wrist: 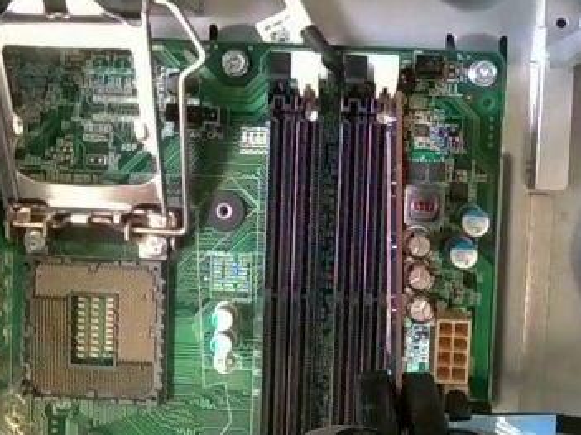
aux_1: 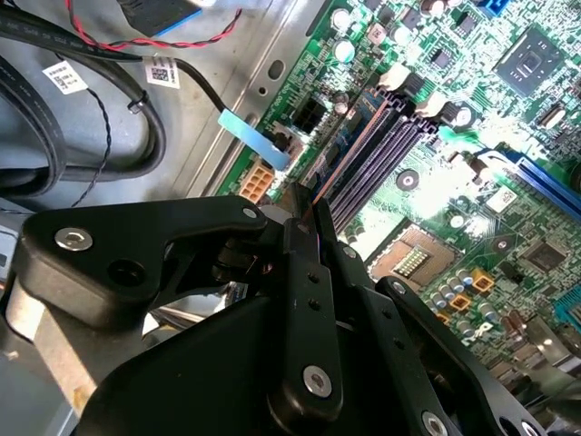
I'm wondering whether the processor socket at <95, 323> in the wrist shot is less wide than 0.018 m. no
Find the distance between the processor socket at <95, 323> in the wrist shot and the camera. 0.19 m
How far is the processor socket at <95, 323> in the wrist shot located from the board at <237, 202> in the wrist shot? 0.06 m
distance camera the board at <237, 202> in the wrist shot 0.19 m
